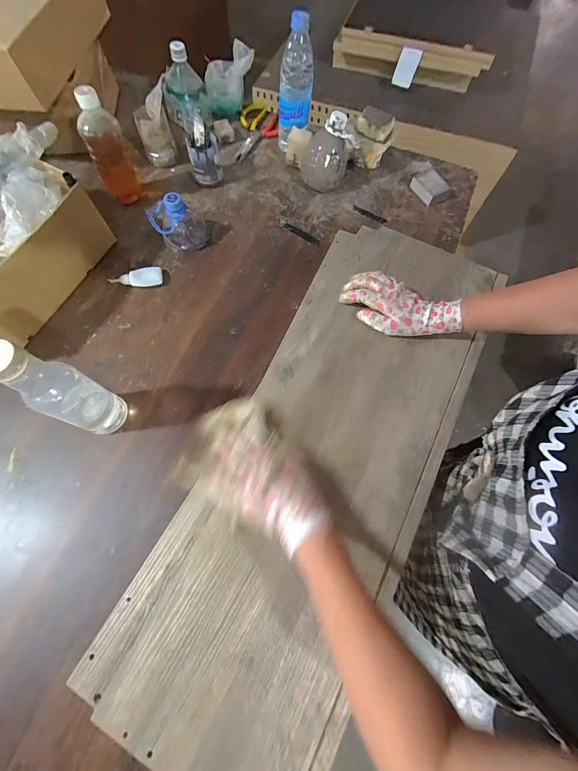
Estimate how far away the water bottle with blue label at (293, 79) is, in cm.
63.5
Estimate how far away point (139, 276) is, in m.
0.56
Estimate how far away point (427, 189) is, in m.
0.65
